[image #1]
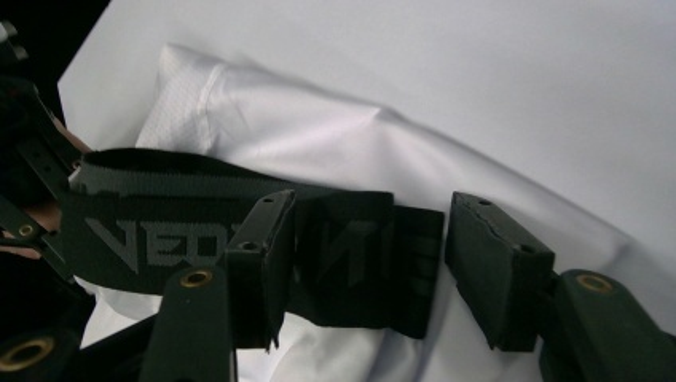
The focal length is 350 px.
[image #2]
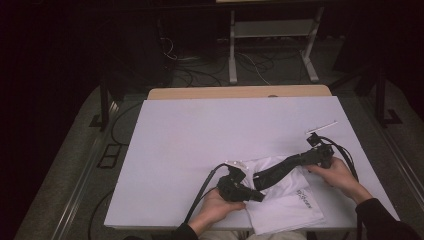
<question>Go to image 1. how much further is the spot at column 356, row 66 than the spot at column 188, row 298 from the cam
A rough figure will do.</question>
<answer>102 millimetres</answer>
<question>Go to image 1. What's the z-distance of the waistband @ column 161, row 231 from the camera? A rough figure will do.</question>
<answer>126 millimetres</answer>
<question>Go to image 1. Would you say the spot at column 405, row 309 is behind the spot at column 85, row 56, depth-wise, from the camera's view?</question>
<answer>no</answer>
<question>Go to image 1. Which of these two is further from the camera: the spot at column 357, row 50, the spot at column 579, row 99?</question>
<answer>the spot at column 357, row 50</answer>
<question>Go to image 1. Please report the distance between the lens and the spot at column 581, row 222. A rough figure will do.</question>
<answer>95 millimetres</answer>
